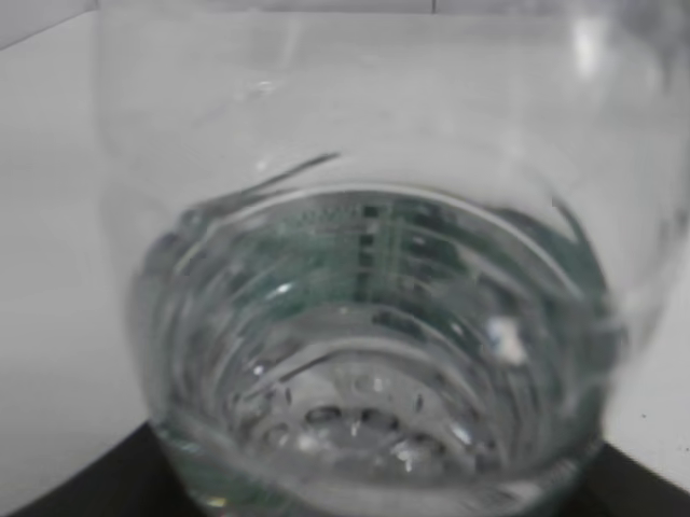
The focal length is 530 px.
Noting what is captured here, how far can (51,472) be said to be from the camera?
0.492 ft

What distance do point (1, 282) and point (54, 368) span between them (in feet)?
0.193

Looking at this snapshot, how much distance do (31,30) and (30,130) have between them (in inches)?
8.32

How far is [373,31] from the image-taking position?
0.502 meters

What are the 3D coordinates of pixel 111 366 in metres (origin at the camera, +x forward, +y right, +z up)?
(0.182, -0.079, -0.043)

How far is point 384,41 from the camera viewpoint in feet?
1.588

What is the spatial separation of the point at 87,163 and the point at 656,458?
293 mm

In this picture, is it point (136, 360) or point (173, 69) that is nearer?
point (136, 360)

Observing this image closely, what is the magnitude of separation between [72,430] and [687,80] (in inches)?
18.83

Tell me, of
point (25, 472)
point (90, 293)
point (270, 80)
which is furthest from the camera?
point (270, 80)

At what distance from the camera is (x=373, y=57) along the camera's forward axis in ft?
1.491

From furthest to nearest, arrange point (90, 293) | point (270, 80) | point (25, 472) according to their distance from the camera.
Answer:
point (270, 80) > point (90, 293) > point (25, 472)

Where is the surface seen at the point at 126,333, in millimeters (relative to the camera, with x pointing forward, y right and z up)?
(197, -81, -34)

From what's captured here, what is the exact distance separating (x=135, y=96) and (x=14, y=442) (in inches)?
11.20

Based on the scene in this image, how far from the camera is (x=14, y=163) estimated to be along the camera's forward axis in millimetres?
295

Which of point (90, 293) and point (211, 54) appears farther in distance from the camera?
point (211, 54)

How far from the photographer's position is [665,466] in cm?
15.2

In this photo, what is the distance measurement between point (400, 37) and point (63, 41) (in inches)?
11.88

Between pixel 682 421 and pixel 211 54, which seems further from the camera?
pixel 211 54

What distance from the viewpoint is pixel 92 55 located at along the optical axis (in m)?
0.445

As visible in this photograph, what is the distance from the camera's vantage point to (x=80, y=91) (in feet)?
1.258

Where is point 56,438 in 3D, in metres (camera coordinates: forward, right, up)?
(0.159, -0.085, -0.059)

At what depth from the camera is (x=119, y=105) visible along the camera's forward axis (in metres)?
0.372
